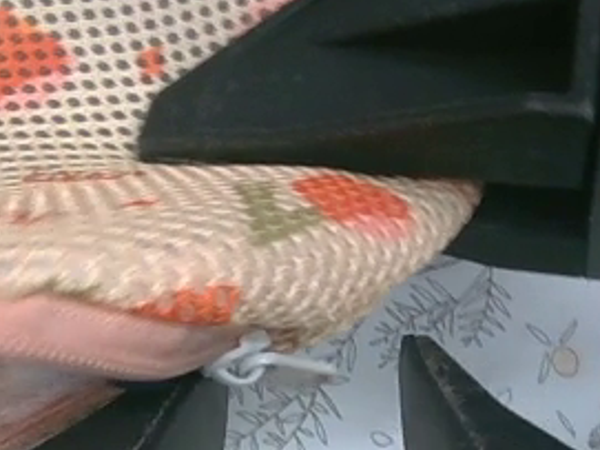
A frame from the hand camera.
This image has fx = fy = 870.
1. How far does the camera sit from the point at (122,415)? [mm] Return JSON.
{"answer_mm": 104}
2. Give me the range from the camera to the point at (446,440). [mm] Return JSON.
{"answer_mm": 97}
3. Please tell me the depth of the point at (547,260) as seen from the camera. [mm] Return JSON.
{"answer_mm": 151}
